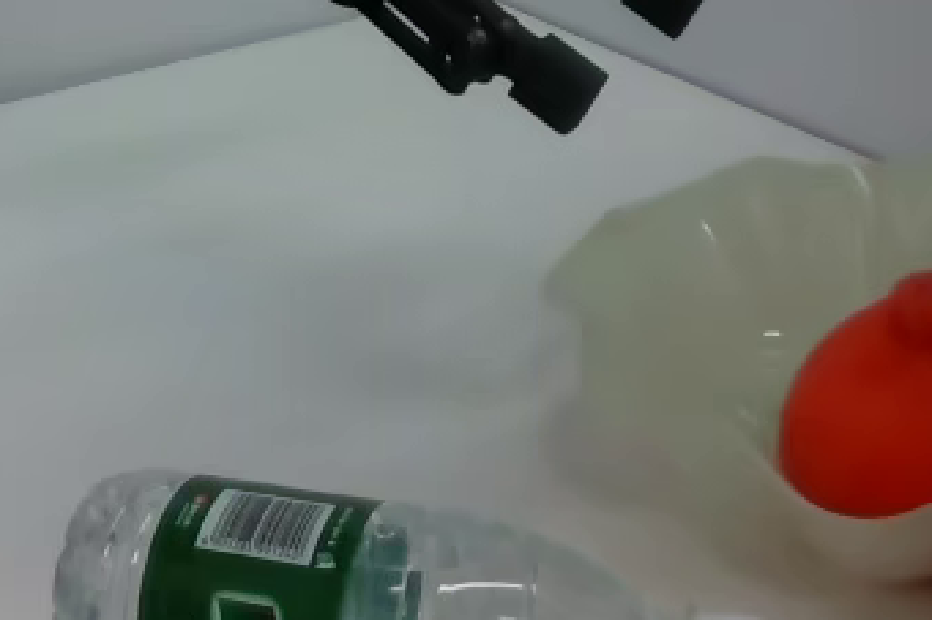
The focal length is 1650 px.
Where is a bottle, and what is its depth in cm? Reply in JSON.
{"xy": [370, 613], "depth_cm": 40.3}
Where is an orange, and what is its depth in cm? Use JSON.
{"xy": [916, 397], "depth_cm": 45.8}
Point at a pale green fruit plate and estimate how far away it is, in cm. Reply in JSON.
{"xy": [670, 271], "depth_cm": 57.3}
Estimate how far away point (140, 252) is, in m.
0.730
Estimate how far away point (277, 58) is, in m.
0.959
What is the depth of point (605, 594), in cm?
40.7
